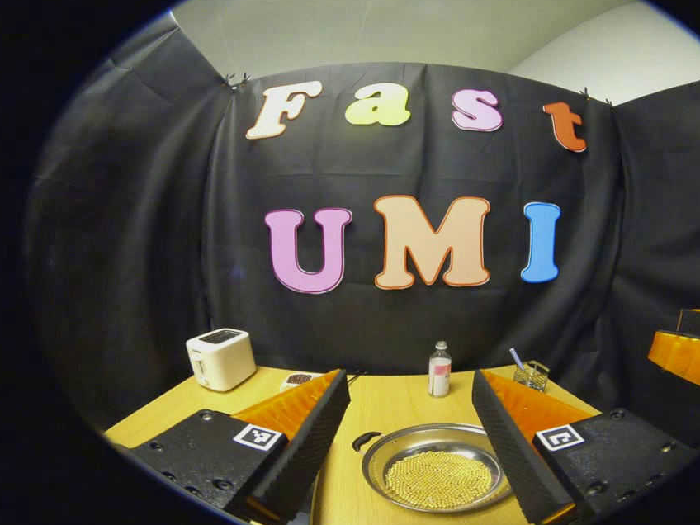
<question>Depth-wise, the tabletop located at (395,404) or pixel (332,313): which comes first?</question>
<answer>The tabletop located at (395,404)</answer>
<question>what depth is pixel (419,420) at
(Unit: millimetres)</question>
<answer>Around 500 millimetres</answer>
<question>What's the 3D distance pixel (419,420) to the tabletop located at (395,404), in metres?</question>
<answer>Around 0.095 metres</answer>
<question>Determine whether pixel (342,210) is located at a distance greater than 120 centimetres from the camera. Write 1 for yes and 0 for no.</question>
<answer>0</answer>
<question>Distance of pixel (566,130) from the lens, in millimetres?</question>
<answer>Around 626 millimetres</answer>
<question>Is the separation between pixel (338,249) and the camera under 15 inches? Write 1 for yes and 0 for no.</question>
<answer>0</answer>
